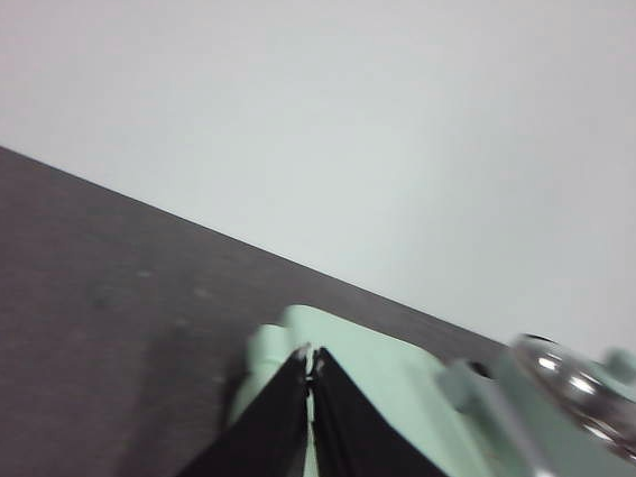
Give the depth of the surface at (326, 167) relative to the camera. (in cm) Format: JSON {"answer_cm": 74.1}
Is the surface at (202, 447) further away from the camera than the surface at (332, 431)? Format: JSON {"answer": true}
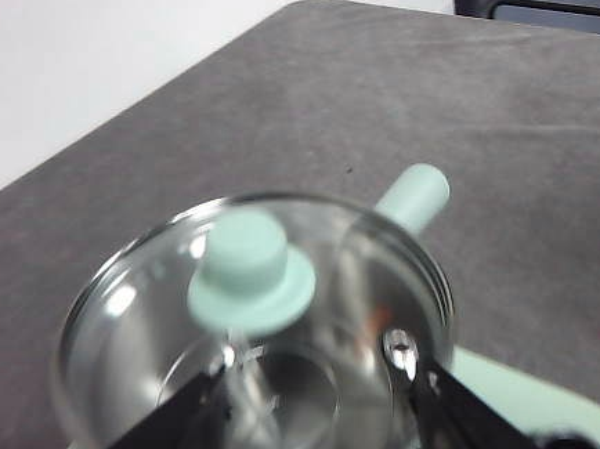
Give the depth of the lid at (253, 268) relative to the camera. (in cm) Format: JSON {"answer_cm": 22.6}
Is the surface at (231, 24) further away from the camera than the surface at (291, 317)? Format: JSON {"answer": true}
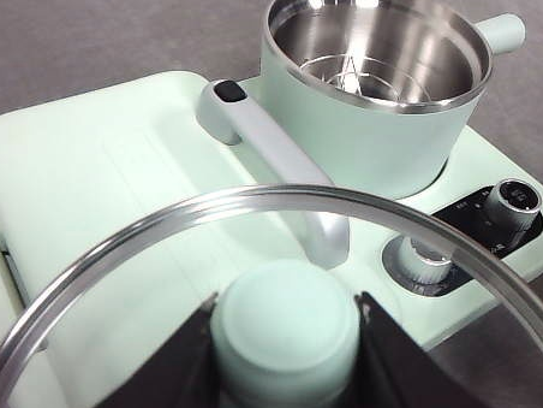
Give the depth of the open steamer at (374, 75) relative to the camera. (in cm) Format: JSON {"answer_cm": 43.7}
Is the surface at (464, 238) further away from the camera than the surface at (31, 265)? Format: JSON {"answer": false}
